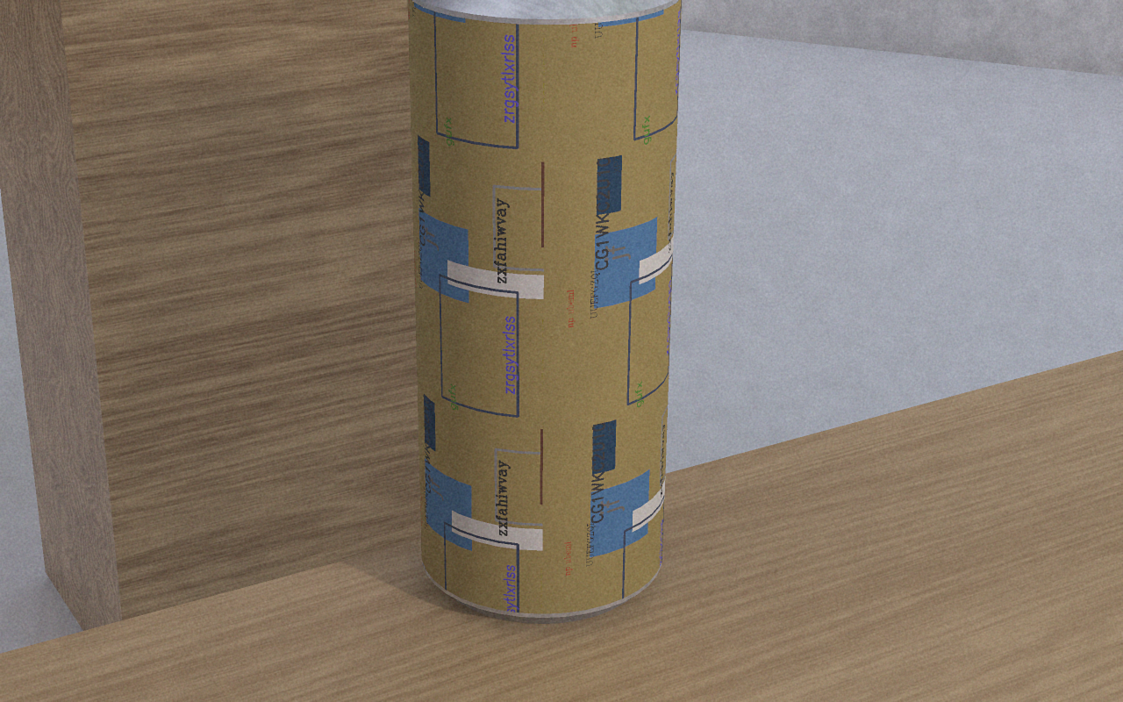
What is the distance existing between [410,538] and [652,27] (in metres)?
1.375

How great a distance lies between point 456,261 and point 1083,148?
2.867m

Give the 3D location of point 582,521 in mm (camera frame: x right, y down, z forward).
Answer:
(4, 35, 383)

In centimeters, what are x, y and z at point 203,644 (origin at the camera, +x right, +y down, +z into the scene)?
(-7.4, 6.0, 38.8)

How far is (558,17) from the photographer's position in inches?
13.41

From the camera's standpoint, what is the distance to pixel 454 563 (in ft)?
1.293

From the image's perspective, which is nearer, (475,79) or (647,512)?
(475,79)

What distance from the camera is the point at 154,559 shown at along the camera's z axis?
1571 mm

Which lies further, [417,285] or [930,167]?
[930,167]

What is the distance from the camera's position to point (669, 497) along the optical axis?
44.8cm

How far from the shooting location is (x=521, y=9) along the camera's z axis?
1.119 feet

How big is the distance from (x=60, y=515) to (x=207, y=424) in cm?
23.7

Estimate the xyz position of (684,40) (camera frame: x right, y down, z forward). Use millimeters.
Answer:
(242, -608, 3695)

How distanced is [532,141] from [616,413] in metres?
0.061

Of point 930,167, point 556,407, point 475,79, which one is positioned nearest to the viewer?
point 475,79

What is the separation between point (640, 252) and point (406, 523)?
1.343 metres

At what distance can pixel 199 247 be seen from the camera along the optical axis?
1.490 meters

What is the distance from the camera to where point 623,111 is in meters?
0.352

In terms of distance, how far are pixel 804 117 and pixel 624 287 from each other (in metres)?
2.916

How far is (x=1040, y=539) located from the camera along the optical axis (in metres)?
0.431

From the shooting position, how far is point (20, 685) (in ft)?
1.227

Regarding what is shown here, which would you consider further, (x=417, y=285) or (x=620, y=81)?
(x=417, y=285)

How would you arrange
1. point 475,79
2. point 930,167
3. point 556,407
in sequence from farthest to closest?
point 930,167
point 556,407
point 475,79
